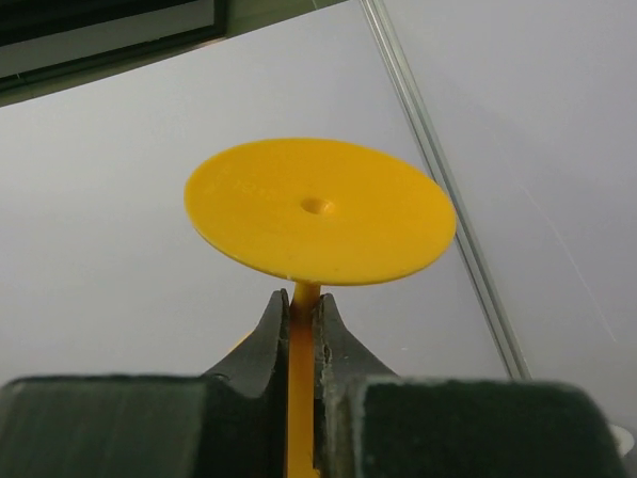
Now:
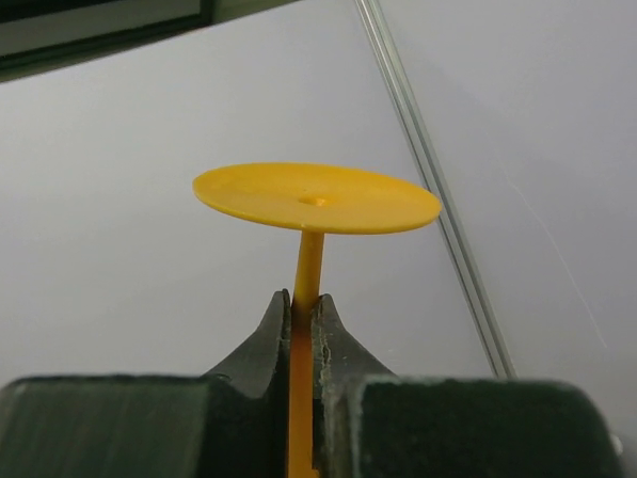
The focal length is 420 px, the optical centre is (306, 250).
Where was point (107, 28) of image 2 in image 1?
[125, 41]
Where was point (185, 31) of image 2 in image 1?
[199, 42]
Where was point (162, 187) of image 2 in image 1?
[182, 192]
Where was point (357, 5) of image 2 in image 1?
[367, 15]
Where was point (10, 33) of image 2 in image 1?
[34, 49]
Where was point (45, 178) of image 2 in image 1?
[72, 186]
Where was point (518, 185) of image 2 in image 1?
[525, 185]
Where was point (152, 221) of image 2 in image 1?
[172, 225]
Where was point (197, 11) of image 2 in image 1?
[211, 22]
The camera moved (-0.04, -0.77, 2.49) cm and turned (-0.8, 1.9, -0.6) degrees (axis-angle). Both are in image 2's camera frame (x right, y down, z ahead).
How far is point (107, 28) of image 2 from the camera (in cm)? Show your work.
Match in image 1: (125, 41)
Lens distortion: small
With the camera's turn undone = (125, 41) rotated by (0.8, -1.9, 0.6) degrees = (109, 28)
Disparity in x = 109 - 107 = 2 px, too small to triangulate
Estimated depth ≈ 207.2 cm
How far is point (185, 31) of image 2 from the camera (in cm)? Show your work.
Match in image 1: (199, 42)
Lens distortion: small
With the camera's turn undone = (199, 42) rotated by (0.8, -1.9, 0.6) degrees = (185, 32)
Disparity in y = 32 - 31 = 1 px, too small to triangulate
Estimated depth ≈ 220.6 cm
